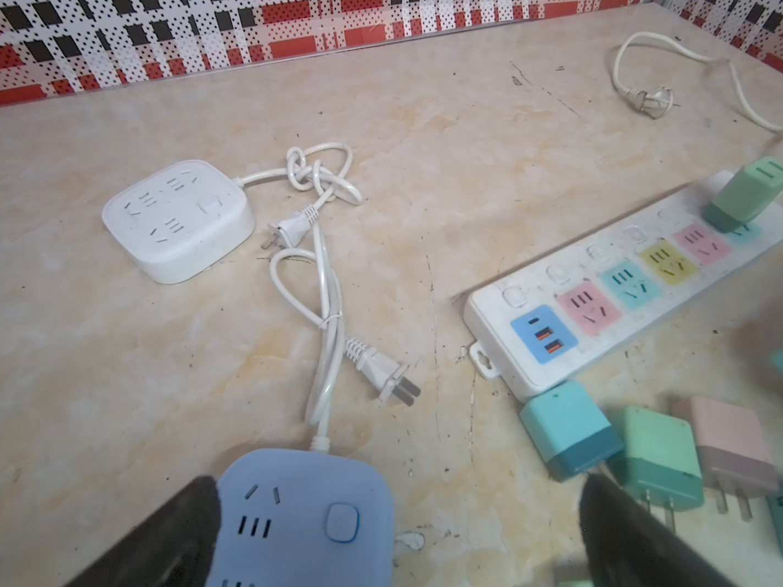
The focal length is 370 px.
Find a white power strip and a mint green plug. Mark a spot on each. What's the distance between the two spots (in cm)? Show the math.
White power strip: pixel (546, 320), depth ≈ 25.7 cm
Mint green plug: pixel (762, 180), depth ≈ 27.3 cm
Gap across the image ≈ 19.1 cm
Depth gap = 27.3 - 25.7 = 1.6 cm
Distance = sqrt(gap across the image^2 + depth gap^2) = sqrt(19.1^2 + 1.6^2) = 19.2 cm
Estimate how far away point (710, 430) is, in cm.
22.2
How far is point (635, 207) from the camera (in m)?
0.367
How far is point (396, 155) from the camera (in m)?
0.403
